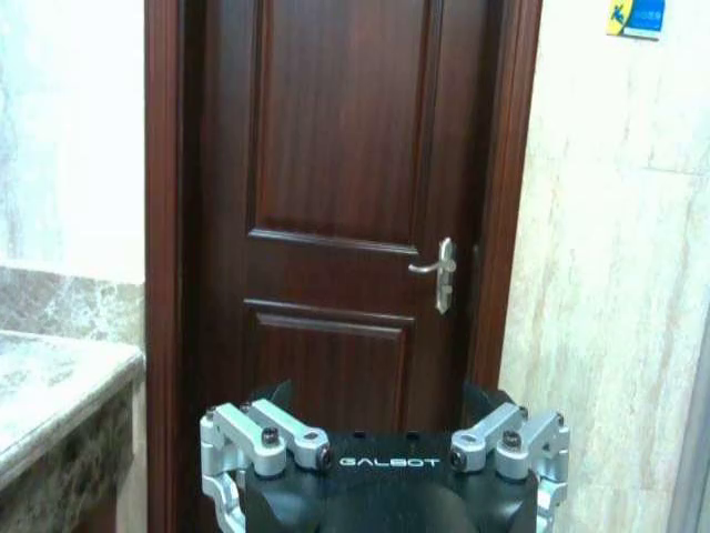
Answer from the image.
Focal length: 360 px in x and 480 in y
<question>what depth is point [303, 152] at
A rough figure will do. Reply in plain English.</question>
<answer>917 millimetres from the camera.</answer>
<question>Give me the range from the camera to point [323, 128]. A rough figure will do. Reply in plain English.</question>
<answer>Estimated at 910 millimetres.</answer>
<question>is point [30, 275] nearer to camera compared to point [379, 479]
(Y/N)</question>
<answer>N</answer>
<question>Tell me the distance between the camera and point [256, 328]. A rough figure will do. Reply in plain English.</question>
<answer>I'd say 962 millimetres.</answer>
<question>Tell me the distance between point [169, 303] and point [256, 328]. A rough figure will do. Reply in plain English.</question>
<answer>~216 millimetres</answer>
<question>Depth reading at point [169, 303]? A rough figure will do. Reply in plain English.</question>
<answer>Roughly 844 millimetres.</answer>
